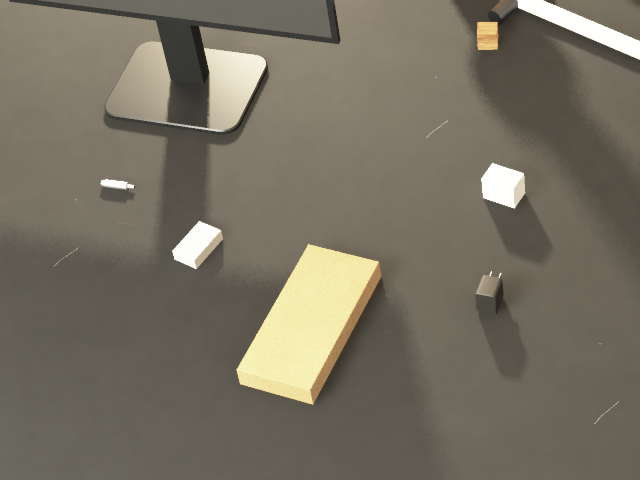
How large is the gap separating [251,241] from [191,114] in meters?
0.276

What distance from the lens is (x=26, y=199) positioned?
2.703m

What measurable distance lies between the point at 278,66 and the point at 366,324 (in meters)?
0.541

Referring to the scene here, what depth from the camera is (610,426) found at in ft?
7.556

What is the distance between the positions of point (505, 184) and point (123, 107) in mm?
618

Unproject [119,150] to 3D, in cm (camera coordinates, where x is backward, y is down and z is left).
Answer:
(-274.8, -13.3, 29.8)

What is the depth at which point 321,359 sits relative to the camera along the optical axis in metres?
2.392

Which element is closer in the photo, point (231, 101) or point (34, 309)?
point (34, 309)

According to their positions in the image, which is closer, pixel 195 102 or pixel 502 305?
pixel 502 305

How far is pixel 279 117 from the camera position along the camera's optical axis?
9.032 feet

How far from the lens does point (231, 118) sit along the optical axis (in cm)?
275.0

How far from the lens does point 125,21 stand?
2946 mm

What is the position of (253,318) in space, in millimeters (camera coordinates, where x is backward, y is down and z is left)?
(-2495, 106, 90)

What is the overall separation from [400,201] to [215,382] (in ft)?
1.281

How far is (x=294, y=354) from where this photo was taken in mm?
2403

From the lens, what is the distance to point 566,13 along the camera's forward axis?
2.790 metres

